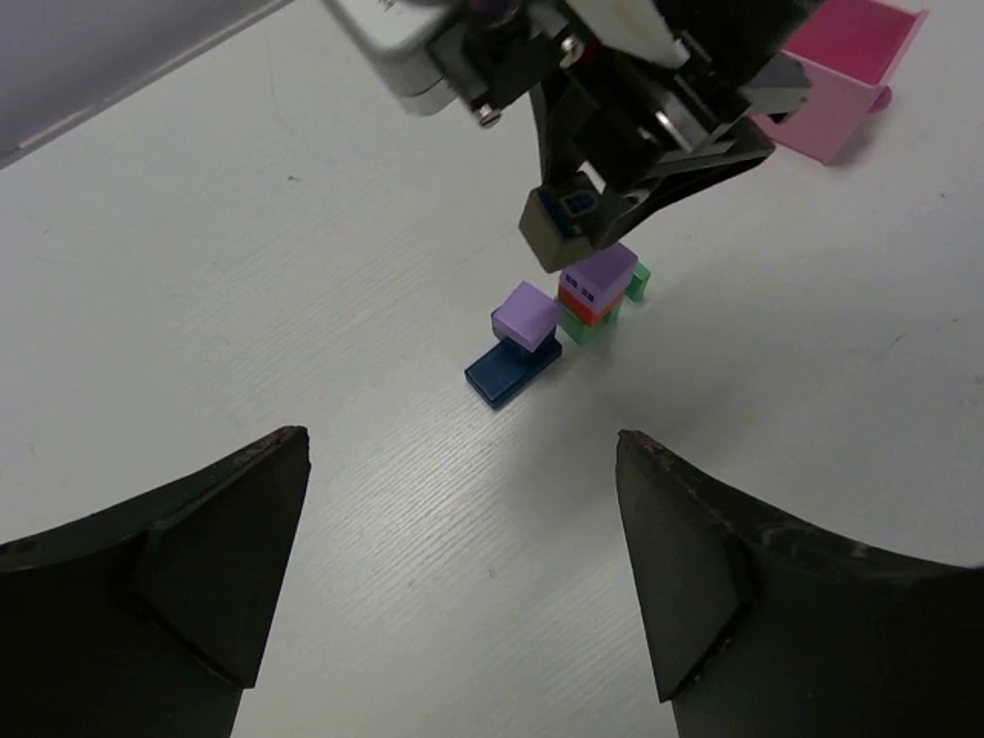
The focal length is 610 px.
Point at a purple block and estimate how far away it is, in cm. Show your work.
Position in the image: (528, 315)
Edges: (509, 337), (547, 295)
Size in the image = √((547 − 509)² + (337 − 295)²) = 57 px
True size ≈ 3.3 cm
Distance from the camera = focal length × true size / size in the image = 610 × 3.3 / 57 = 35.3 cm
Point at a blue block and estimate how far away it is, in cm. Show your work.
Position in the image: (500, 375)
Edges: (498, 344), (530, 382)
Size in the image = √((530 − 498)² + (382 − 344)²) = 50 px
True size ≈ 3.2 cm
Distance from the camera = focal length × true size / size in the image = 610 × 3.2 / 50 = 39.0 cm
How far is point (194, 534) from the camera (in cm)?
9.3
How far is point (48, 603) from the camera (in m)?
0.06
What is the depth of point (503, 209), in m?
0.45
